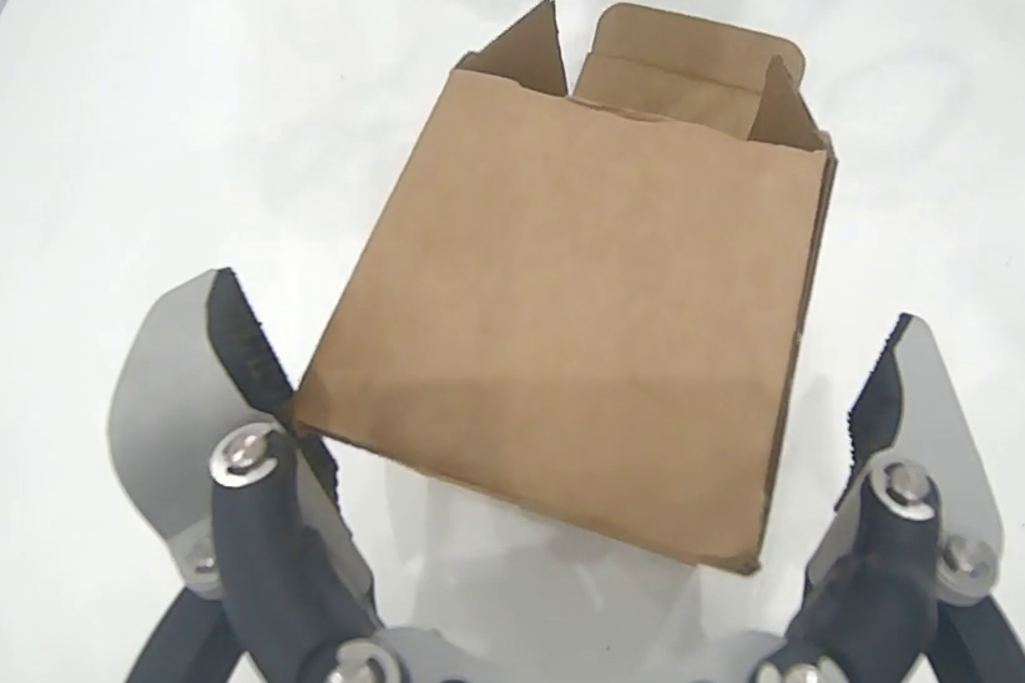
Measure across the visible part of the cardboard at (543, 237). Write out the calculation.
Actual size ≈ 7.8 cm
Edges: (394, 189), (801, 322)
Size in pixels = √((801 - 394)² + (322 - 189)²) = 428 px
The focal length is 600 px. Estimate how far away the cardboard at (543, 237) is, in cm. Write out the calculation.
Distance from the camera = focal length · actual size / size in pixels = 600 · 7.8 / 428 = 10.9 cm
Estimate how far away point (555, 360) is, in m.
0.097
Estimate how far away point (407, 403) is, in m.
0.097
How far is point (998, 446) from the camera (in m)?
0.165
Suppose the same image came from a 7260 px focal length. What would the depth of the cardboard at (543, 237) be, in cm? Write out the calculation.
Distance from the camera = focal length · actual size / size in pixels = 7260 · 7.8 / 428 = 132.3 cm
